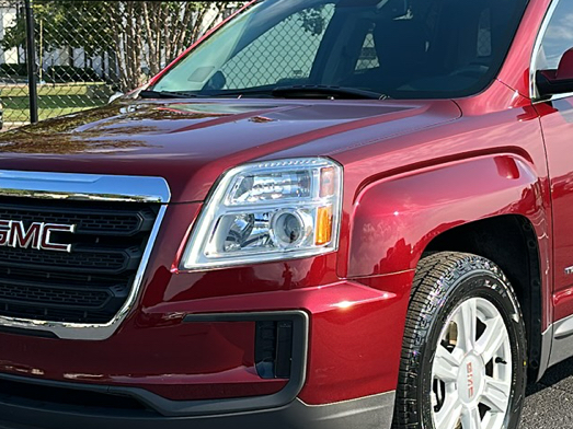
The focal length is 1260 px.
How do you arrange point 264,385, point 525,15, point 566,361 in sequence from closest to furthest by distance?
point 264,385, point 525,15, point 566,361

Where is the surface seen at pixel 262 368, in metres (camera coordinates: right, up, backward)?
(-0.07, -0.44, -3.57)

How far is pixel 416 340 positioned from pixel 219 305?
0.64 m

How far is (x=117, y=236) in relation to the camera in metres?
3.66

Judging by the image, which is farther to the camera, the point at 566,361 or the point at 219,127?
the point at 566,361

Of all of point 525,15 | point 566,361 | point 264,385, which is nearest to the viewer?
point 264,385

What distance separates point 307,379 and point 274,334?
0.51 ft

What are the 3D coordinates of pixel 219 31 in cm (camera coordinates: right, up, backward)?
(-29, 81, -554)

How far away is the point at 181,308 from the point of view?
356 centimetres

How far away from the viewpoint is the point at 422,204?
3.85m

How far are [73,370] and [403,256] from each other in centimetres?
103

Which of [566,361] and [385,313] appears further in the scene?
[566,361]

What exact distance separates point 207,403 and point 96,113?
1.63 metres

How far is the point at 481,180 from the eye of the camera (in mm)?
4096

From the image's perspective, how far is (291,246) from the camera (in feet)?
11.8

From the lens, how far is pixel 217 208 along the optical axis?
11.8ft

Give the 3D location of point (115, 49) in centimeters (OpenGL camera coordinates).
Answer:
(-309, 298, -2273)

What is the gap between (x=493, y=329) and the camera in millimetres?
4214

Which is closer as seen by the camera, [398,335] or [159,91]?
[398,335]

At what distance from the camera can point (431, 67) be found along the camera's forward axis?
15.4ft

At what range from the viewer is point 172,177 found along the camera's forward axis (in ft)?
11.9

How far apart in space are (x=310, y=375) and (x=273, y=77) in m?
1.75

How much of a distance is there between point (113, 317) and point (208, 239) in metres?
0.36
